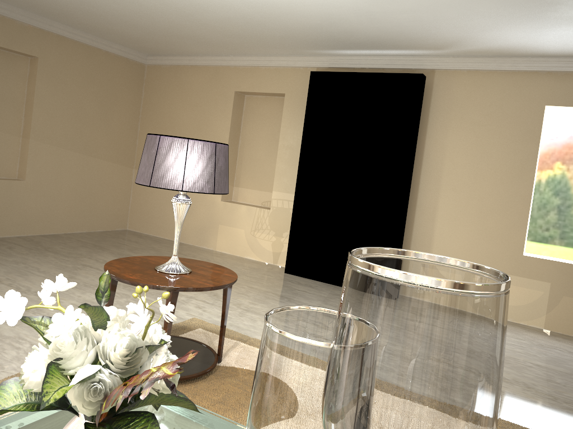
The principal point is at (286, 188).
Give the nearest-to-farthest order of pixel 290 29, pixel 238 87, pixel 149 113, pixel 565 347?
pixel 565 347
pixel 290 29
pixel 238 87
pixel 149 113

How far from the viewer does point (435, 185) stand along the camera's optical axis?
4784 millimetres

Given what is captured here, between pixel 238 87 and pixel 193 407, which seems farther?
pixel 238 87

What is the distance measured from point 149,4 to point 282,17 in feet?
3.85

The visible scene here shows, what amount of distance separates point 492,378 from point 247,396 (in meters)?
1.90

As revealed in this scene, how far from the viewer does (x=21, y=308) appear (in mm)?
1102

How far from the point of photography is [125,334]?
3.59 feet

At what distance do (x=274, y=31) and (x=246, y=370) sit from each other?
3152mm

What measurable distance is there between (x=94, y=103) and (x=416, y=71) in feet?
12.4

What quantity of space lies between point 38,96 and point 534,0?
480 centimetres

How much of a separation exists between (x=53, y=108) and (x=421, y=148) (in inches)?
158

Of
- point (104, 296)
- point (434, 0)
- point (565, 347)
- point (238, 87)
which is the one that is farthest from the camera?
point (238, 87)

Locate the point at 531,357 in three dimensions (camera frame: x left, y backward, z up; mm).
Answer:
(-1734, -3509, -1201)

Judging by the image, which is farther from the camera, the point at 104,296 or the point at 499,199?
the point at 499,199

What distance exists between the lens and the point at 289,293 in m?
4.42

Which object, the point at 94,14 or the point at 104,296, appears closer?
the point at 104,296

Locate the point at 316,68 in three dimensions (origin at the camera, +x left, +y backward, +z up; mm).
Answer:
(-328, -5432, 1313)

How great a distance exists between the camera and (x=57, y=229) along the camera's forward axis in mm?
5790

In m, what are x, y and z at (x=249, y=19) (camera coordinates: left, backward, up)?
(0.32, -4.37, 1.49)

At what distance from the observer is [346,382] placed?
0.68m

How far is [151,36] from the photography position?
5501 millimetres

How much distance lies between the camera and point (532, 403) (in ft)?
8.92

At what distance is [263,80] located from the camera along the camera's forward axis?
5.75 m
